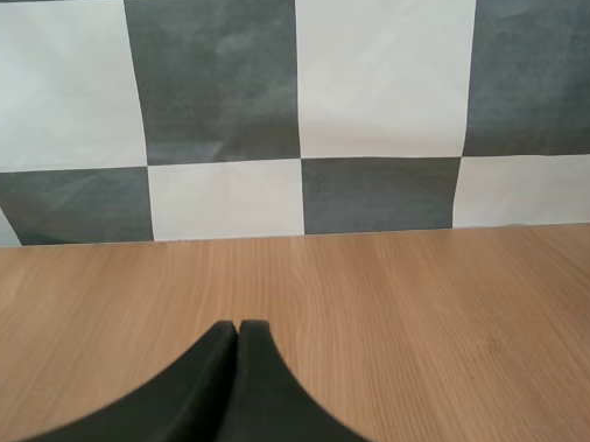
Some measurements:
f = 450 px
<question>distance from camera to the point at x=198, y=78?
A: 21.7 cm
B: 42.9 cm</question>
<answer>B</answer>
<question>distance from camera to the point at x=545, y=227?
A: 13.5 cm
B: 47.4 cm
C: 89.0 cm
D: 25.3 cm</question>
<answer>B</answer>
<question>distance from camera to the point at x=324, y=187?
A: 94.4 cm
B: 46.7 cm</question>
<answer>B</answer>
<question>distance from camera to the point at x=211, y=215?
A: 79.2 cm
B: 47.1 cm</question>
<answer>B</answer>
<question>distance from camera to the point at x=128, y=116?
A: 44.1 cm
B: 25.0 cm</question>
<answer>A</answer>
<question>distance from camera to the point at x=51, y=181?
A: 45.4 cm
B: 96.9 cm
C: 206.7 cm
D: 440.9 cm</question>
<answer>A</answer>
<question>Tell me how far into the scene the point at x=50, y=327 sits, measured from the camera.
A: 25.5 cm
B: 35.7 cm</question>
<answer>B</answer>
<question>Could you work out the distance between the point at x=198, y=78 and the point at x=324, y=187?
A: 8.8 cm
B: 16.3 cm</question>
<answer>B</answer>
